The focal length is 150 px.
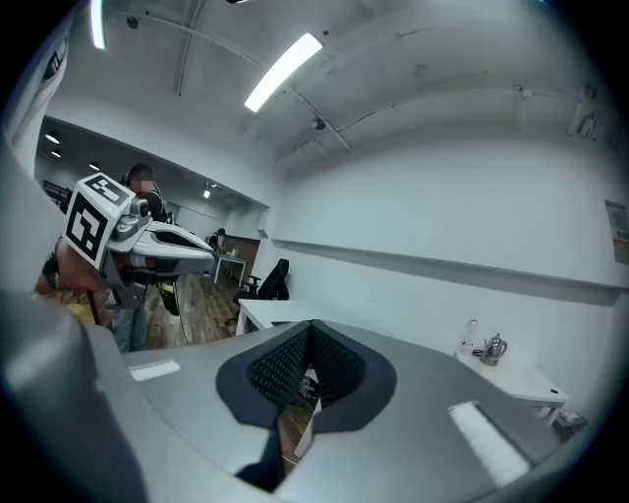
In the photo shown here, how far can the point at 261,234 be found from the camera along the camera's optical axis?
10.470 ft

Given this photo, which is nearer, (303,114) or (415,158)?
(415,158)

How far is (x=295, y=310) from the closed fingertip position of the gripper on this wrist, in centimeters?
126.6

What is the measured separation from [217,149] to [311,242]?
7.992 feet

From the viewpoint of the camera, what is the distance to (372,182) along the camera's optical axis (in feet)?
5.377

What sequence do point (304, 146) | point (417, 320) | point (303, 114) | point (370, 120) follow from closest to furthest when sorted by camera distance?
point (417, 320), point (370, 120), point (303, 114), point (304, 146)

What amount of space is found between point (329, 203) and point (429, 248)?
141.0 cm

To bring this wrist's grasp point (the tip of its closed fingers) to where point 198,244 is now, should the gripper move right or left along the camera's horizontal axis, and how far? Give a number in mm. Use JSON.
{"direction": "left", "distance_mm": 169}

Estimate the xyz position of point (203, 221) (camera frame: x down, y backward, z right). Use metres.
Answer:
(-1.134, -5.134, -4.480)

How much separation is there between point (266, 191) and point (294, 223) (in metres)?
1.094

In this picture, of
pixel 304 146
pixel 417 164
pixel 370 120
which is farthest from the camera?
pixel 304 146

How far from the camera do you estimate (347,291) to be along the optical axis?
5.588 feet

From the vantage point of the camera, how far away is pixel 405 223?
127.7cm

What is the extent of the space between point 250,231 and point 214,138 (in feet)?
8.618

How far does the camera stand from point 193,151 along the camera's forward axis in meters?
1.831

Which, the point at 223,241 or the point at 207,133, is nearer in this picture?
the point at 207,133

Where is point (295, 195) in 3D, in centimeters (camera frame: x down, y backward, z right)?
(-105.1, -279.3, -37.8)

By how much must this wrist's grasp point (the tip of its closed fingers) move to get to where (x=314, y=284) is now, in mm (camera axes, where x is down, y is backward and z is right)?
(448, -1977, 13)

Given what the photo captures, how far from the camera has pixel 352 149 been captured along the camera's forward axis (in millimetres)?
2021

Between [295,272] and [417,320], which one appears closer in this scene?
[417,320]

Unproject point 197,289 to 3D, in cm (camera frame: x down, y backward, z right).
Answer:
(85.0, -261.3, -250.2)

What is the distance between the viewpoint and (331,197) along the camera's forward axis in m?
2.066

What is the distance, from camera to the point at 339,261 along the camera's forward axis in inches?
74.54

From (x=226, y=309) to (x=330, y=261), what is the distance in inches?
79.15

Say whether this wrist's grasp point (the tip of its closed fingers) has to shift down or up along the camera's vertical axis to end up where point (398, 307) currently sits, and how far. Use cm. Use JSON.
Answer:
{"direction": "down", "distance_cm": 50.1}

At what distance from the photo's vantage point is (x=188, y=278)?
9.789ft

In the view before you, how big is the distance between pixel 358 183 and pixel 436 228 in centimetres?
111.3
